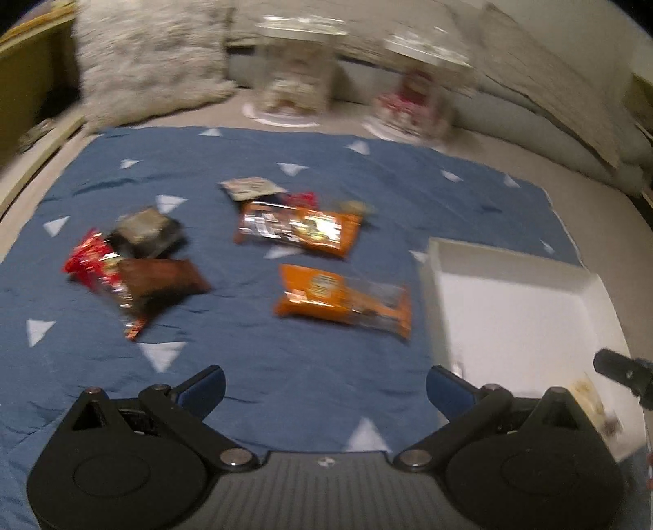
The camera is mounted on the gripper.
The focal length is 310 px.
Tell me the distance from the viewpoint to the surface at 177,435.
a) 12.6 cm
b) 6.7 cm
b

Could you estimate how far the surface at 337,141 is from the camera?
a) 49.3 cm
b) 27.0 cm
a

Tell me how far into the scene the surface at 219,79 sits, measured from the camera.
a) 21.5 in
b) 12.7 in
a

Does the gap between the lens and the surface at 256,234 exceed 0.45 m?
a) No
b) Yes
a

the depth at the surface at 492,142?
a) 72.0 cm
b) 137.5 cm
a

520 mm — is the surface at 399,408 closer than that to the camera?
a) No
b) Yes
b

